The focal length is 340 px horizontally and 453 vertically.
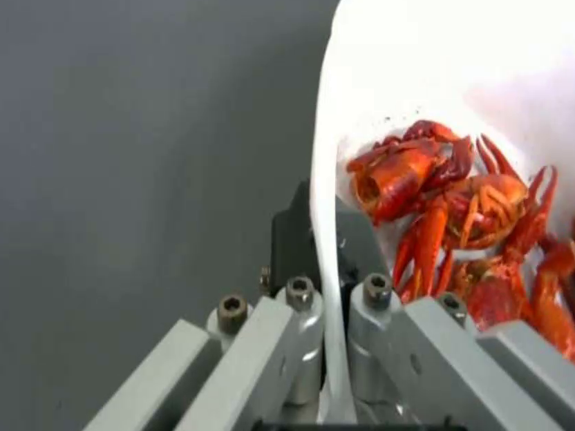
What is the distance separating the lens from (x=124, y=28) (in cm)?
21.6

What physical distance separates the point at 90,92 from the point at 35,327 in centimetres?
10.3

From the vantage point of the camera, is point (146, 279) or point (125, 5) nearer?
point (146, 279)

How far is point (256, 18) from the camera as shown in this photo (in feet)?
0.77

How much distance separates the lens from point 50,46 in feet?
0.67

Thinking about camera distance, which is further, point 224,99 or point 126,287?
point 224,99

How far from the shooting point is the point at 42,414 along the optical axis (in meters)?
0.15

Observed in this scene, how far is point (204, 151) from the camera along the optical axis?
20.1 cm

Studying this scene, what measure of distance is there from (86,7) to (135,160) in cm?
9.3

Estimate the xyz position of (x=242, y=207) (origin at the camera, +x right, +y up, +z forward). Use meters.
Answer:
(-0.026, 0.003, 0.195)

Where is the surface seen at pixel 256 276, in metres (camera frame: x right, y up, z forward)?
(-0.017, -0.025, 0.185)

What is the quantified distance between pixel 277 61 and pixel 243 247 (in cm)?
10.1

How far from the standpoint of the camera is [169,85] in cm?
21.0

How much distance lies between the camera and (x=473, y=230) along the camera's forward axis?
0.18m

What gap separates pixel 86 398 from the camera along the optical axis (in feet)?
0.51

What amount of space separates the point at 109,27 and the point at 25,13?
0.05 meters

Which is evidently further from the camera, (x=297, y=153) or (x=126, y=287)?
(x=297, y=153)

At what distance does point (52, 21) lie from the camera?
208 mm

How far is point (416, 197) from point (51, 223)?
19.4 centimetres

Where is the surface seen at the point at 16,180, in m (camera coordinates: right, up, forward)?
(-0.144, 0.014, 0.176)

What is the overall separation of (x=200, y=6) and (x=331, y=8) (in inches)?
3.74
